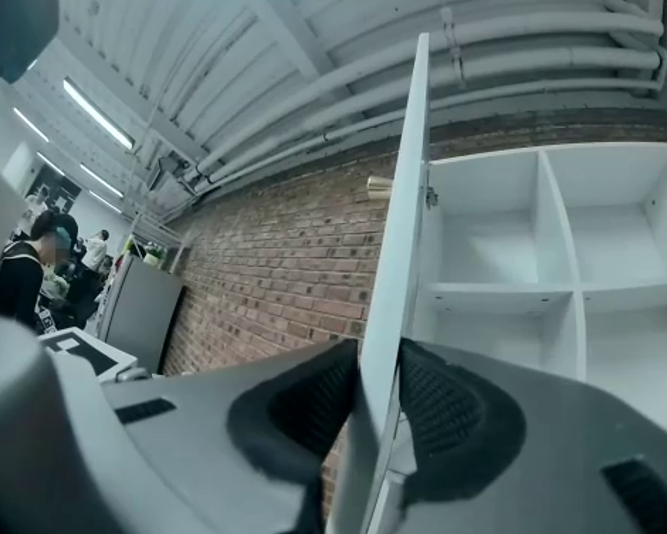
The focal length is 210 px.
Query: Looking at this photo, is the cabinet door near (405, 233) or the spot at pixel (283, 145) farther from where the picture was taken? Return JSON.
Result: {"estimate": "spot at pixel (283, 145)"}
